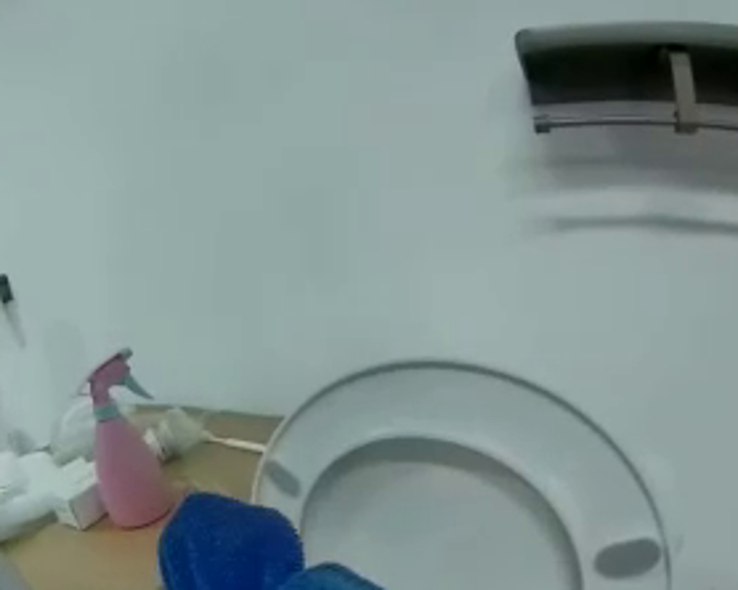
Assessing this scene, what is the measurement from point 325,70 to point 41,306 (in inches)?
43.51

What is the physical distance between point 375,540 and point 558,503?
0.502 ft

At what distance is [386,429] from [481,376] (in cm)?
8.0

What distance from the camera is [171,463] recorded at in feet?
1.784

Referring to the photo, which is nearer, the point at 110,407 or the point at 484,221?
the point at 110,407

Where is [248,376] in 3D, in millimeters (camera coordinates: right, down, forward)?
(-213, 138, 691)

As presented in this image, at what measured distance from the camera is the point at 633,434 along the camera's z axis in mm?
451

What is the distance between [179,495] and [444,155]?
549 mm

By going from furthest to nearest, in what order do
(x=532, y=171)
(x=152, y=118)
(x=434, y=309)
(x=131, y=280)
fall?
(x=131, y=280), (x=152, y=118), (x=434, y=309), (x=532, y=171)

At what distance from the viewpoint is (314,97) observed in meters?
0.587

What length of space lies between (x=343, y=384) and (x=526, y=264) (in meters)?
0.294

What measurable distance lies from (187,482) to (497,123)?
605 mm

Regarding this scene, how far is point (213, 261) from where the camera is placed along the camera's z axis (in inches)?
27.51

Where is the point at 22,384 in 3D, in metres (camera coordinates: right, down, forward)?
(-1.360, 0.257, 1.209)

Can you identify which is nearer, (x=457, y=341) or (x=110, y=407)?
(x=110, y=407)

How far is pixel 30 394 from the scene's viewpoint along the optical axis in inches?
46.34

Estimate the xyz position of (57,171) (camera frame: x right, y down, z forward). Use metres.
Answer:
(-0.780, -0.391, 0.907)

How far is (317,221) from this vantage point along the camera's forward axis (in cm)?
60.6

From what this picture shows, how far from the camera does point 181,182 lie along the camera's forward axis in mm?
714

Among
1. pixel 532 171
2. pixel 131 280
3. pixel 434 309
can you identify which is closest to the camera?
pixel 532 171

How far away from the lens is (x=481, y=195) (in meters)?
0.511

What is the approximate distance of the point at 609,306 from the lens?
1.513 feet

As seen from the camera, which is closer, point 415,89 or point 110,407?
point 110,407
